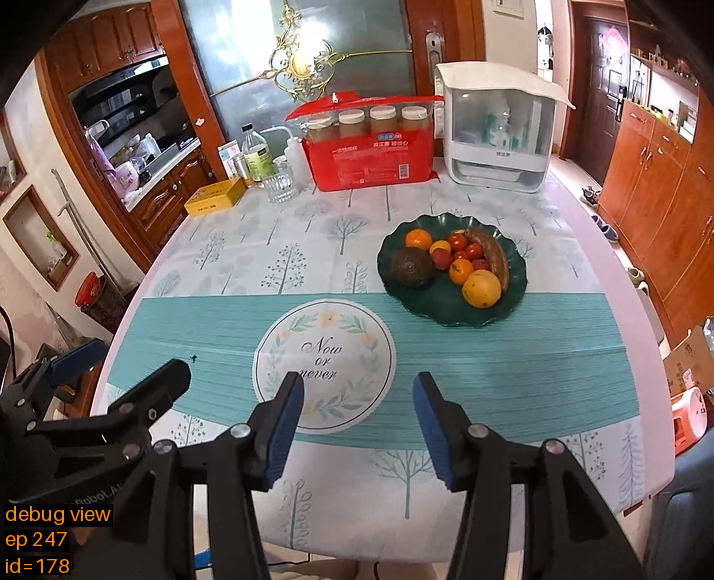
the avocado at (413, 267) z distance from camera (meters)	0.371
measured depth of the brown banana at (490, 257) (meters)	0.389
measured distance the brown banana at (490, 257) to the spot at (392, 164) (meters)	0.323
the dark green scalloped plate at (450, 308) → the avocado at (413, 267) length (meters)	0.081
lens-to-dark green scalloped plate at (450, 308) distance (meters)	0.376
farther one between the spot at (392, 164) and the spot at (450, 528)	spot at (392, 164)
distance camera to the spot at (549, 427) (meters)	0.257
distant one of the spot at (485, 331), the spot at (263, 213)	spot at (263, 213)
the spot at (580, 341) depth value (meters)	0.310
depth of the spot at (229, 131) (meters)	0.670
